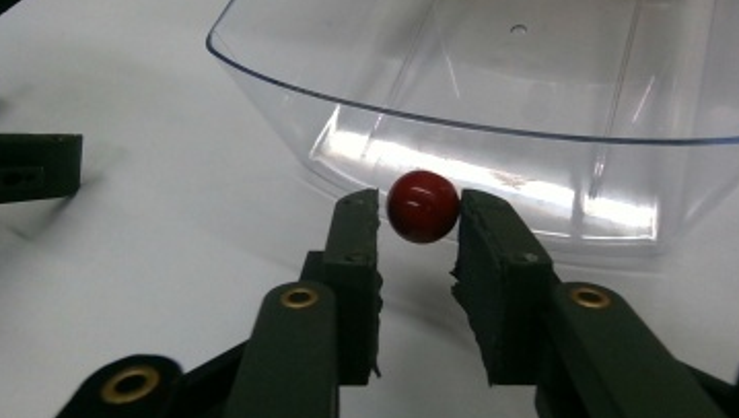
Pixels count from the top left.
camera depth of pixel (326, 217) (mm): 150
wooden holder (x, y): not found
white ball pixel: no white ball in this image
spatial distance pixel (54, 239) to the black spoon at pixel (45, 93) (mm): no black spoon visible
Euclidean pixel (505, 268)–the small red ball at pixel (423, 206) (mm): 24
